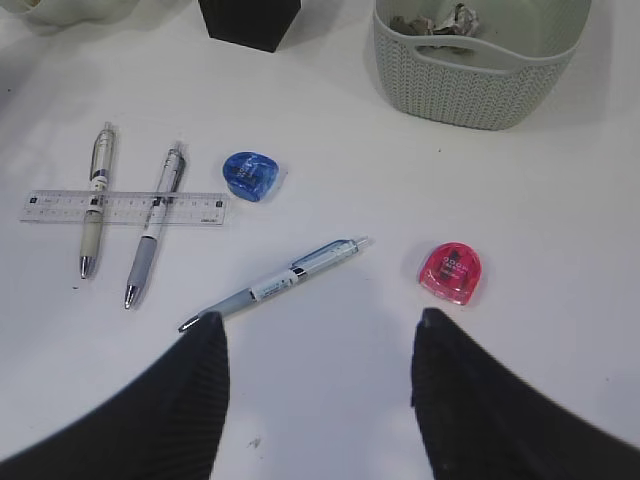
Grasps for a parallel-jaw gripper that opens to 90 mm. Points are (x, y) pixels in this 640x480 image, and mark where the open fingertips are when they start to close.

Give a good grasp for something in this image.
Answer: [[410, 257], [492, 291]]

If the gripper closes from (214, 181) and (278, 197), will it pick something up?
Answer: Yes

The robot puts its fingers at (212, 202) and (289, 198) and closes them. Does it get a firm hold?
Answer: No

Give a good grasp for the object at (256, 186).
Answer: [[214, 190], [291, 166]]

